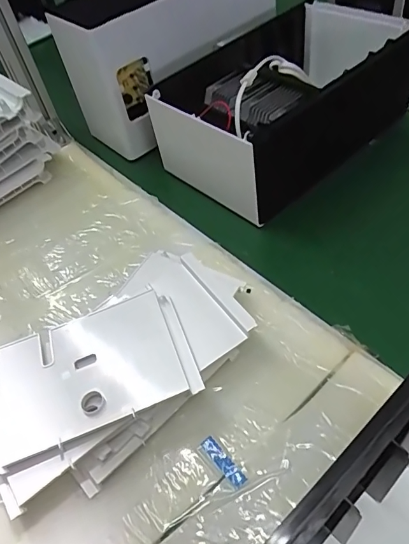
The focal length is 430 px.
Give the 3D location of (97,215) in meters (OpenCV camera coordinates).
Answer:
(-0.154, -0.081, 0.614)

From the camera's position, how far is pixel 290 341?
432 mm

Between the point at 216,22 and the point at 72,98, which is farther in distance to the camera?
the point at 72,98

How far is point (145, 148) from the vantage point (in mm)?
689

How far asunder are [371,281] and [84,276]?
1.227ft

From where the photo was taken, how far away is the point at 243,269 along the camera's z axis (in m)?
0.495

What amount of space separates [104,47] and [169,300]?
44.3cm

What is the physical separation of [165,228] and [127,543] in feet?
1.151

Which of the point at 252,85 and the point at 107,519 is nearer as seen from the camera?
the point at 107,519

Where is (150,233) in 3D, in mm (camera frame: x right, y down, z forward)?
(-71, -50, 553)

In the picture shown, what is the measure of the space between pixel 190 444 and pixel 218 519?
0.212 ft

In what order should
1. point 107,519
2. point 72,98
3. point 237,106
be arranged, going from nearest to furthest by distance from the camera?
point 107,519
point 237,106
point 72,98

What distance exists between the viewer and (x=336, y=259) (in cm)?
56.5

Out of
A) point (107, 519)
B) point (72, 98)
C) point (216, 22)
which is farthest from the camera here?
point (72, 98)

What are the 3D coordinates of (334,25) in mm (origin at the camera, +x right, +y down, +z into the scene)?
(211, -401, 698)

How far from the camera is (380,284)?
1.852 ft

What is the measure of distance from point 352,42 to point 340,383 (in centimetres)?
58.7

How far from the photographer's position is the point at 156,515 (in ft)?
1.162

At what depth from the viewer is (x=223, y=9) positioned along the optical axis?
634mm

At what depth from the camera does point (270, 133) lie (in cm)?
47.5

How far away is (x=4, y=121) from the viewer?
616 mm

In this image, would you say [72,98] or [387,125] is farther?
[72,98]

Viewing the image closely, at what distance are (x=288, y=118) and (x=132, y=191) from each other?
0.252m
